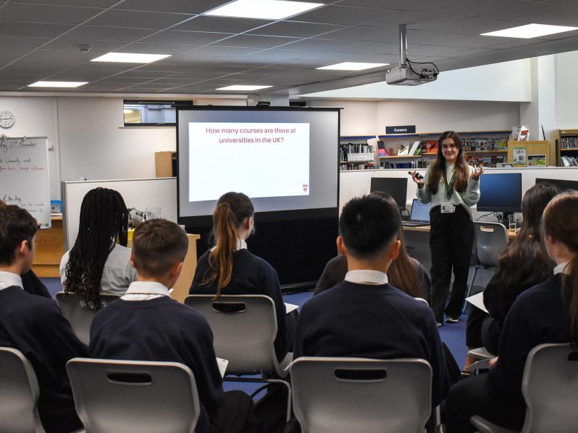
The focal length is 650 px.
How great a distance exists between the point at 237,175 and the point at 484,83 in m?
8.03

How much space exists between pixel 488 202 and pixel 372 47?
2.07 meters

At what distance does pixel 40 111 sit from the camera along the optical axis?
10811 millimetres

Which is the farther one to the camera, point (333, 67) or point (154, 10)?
point (333, 67)

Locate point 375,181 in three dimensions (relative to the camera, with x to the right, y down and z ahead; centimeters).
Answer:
(96, -39, 718)

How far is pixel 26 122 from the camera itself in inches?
421

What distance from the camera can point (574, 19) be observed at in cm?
565

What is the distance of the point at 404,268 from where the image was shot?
2.53 m

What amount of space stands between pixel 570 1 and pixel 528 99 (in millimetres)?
8502

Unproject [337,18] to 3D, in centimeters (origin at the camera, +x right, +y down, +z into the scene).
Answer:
(40, -162, 529)

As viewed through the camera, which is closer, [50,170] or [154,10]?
[154,10]

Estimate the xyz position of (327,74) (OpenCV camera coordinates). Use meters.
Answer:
(0.54, -2.01, 9.14)

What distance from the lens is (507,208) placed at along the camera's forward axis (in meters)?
6.08

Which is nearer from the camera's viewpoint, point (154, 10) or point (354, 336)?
point (354, 336)

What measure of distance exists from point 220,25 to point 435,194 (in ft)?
7.51

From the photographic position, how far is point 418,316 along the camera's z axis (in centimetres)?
184

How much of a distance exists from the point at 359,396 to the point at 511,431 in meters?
0.62

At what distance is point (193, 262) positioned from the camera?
216 inches

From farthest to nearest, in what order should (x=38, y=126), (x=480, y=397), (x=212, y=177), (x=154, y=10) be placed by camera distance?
(x=38, y=126)
(x=212, y=177)
(x=154, y=10)
(x=480, y=397)

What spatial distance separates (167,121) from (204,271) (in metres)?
9.58

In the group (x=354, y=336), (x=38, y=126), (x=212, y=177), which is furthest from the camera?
(x=38, y=126)

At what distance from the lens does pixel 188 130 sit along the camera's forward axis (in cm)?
614

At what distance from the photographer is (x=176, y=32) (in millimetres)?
5719
